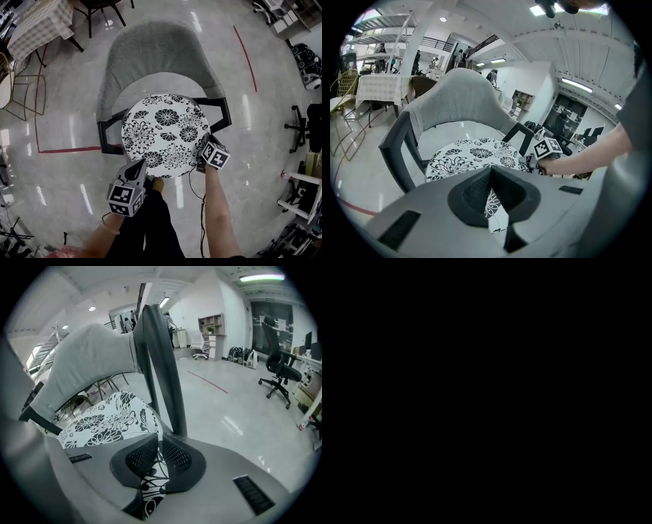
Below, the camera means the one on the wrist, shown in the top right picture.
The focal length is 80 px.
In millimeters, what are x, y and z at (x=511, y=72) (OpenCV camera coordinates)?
(1055, -2742, 3222)

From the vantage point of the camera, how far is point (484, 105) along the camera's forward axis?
434 millimetres

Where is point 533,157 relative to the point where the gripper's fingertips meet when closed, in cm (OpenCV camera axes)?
(17.0, 7.0, 16.2)

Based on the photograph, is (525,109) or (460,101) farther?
(525,109)

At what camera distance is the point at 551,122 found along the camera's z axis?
3954 mm

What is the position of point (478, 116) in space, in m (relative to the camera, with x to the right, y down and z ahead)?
(-0.071, -0.065, 0.448)

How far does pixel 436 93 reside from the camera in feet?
0.724

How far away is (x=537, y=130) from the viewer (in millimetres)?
2513

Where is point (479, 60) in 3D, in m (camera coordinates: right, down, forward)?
(-0.740, -4.755, 4.362)

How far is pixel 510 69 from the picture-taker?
3.233m

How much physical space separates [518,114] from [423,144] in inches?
101.92

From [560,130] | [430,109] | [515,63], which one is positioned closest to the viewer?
[430,109]

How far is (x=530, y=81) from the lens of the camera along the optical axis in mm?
2529

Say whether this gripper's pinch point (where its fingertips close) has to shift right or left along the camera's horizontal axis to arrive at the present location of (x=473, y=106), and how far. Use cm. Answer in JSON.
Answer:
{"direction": "left", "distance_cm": 9.9}

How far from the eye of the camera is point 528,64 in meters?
2.520

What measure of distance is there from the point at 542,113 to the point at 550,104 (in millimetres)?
986

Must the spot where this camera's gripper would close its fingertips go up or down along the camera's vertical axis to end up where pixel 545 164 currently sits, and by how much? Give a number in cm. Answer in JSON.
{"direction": "down", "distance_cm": 8.2}

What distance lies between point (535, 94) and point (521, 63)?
1.799 metres

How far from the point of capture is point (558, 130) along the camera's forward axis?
1.371 metres

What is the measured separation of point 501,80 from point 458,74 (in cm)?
421.3

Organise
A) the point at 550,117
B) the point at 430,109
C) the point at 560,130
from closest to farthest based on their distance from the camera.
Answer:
the point at 430,109 < the point at 560,130 < the point at 550,117

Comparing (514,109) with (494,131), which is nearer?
(494,131)

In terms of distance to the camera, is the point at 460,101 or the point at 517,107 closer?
the point at 460,101

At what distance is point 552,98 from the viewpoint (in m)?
3.273

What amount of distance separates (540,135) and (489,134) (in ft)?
6.483

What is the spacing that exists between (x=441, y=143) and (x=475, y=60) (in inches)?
243.72

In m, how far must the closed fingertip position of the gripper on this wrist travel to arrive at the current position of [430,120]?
0.260
